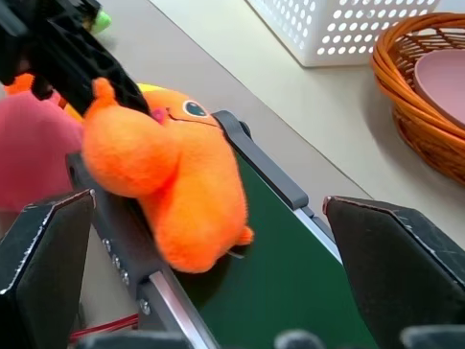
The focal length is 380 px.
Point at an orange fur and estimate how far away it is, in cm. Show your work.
Position in the image: (173, 161)
Opposite edges: (95, 80), (237, 243)
Apparent size = sqrt((237 - 95)^2 + (243 - 80)^2) = 216 px
True size ≈ 10.1 cm
Depth = focal length * true size / apparent size = 380 * 10.1 / 216 = 17.8 cm
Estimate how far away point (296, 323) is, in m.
0.17
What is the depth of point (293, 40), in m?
0.44
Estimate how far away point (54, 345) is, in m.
0.07
